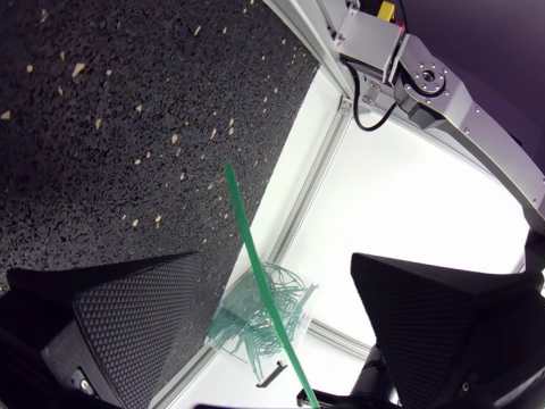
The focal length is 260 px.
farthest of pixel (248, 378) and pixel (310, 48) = pixel (248, 378)
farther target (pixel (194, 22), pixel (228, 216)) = pixel (228, 216)
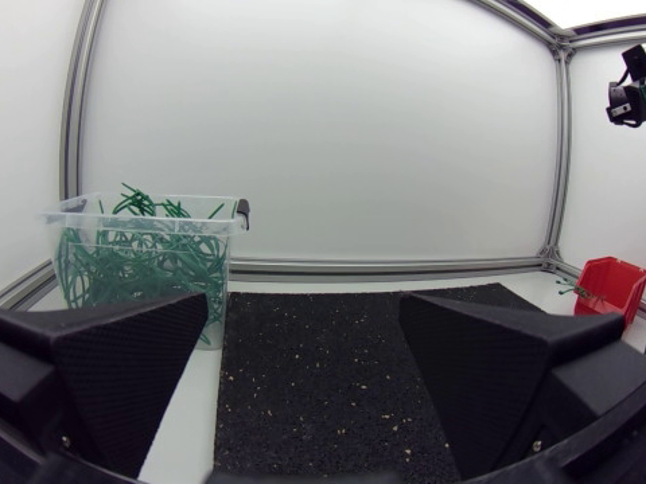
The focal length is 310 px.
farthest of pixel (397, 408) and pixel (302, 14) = pixel (302, 14)
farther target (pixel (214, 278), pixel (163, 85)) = pixel (163, 85)
